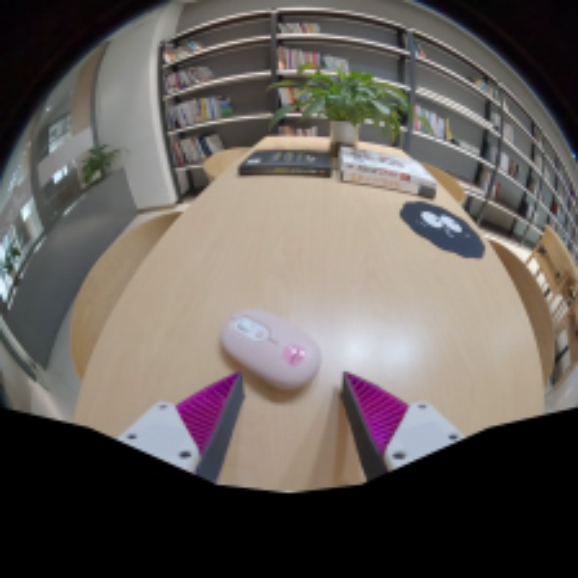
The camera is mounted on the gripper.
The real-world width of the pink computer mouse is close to 0.055 m.
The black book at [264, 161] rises 0.031 m from the table.
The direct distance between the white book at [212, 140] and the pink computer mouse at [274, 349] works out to 2.284 m.
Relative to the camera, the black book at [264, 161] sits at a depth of 0.543 m.
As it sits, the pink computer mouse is 0.034 m tall.
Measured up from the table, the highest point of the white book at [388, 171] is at 0.054 m.
